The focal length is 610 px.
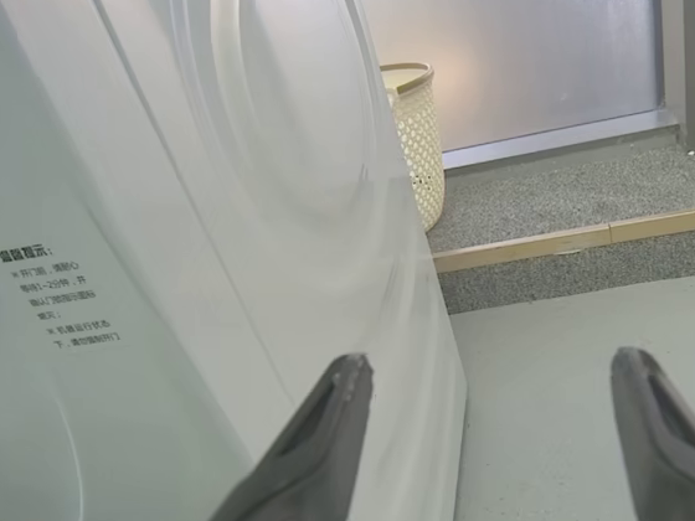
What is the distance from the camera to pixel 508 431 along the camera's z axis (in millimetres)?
751

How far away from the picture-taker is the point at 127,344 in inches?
11.22

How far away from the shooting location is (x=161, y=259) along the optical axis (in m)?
0.280

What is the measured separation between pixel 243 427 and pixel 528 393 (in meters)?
0.576

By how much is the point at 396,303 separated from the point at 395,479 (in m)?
0.159

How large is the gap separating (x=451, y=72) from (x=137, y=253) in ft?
3.181

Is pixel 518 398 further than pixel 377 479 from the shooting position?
Yes

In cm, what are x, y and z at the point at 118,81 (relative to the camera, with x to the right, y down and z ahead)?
(-8.9, -7.2, 27.1)

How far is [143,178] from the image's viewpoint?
276 millimetres

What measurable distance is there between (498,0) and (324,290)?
83.3cm

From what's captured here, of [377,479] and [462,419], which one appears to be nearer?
[377,479]

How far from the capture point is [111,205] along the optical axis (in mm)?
260

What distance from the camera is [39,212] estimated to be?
0.262 m

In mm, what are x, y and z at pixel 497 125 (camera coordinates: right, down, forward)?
(287, -264, 1166)

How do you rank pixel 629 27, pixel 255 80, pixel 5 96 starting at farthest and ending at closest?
1. pixel 629 27
2. pixel 255 80
3. pixel 5 96

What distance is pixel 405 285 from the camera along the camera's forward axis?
2.017 feet

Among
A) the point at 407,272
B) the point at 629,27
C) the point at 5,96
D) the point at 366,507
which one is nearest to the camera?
the point at 5,96

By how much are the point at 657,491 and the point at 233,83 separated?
1.055 feet

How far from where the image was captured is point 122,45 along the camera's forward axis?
0.903ft

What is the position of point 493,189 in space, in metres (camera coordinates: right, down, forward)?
(0.266, -0.133, 1.109)

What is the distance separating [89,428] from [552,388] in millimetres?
627

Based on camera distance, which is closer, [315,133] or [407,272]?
[315,133]

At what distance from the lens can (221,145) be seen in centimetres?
33.4
